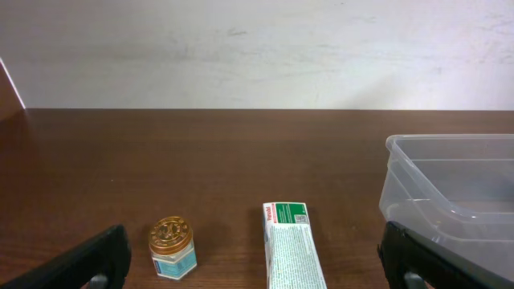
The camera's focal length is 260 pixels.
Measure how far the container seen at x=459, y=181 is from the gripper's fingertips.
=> ~0.357 m
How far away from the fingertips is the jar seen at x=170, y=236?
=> ~0.175 m
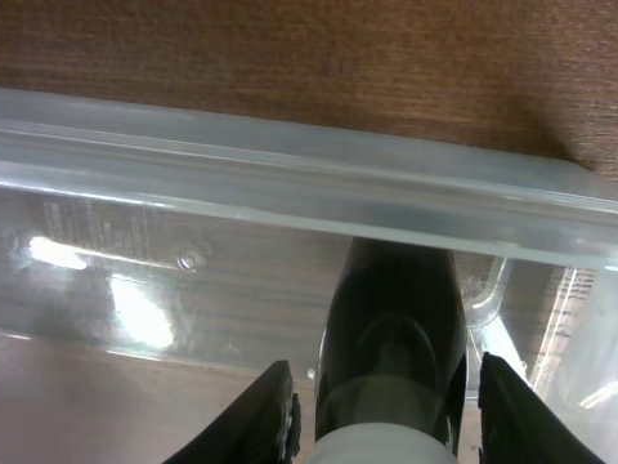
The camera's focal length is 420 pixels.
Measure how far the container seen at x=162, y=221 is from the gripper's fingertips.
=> ~0.116 m
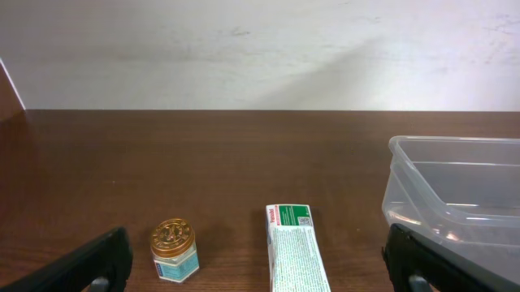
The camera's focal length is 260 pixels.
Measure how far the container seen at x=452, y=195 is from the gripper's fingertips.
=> ~0.358 m
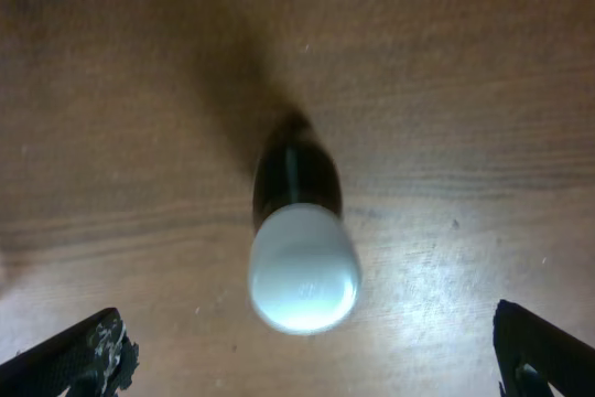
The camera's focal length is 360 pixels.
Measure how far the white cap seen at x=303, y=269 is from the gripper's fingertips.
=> ~0.019 m
